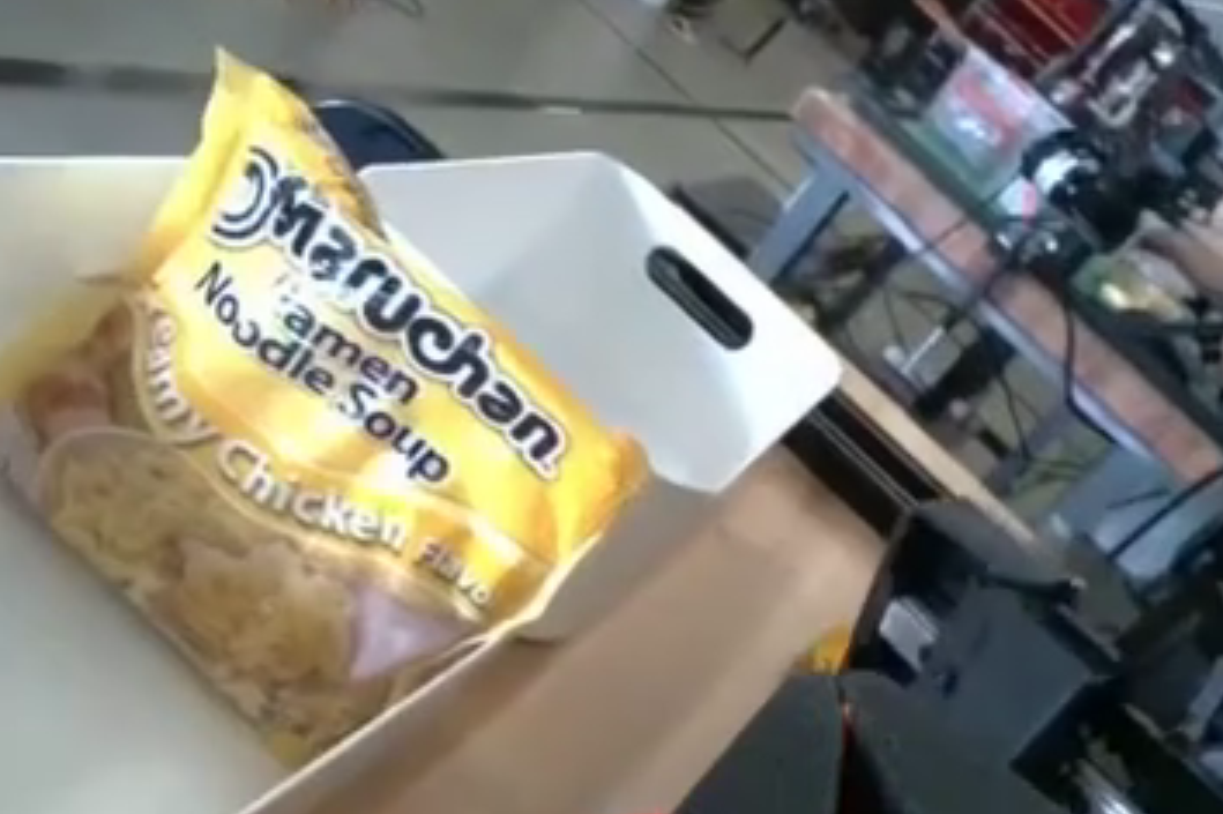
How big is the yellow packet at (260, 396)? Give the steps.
Physical span ≈ 10.9 cm
Endpoints: (132, 268), (492, 628)
Span in the image = √((492 - 132)² + (628 - 268)²) = 509 px
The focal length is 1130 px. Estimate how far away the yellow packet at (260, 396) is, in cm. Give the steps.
Distance = focal length × physical span / span in the image = 1130 × 10.9 / 509 = 24.2 cm
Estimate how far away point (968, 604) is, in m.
0.196
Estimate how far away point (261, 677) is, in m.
0.250
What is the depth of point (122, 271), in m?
0.244
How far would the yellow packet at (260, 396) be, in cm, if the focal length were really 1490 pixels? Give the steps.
Distance = focal length × physical span / span in the image = 1490 × 10.9 / 509 = 31.9 cm
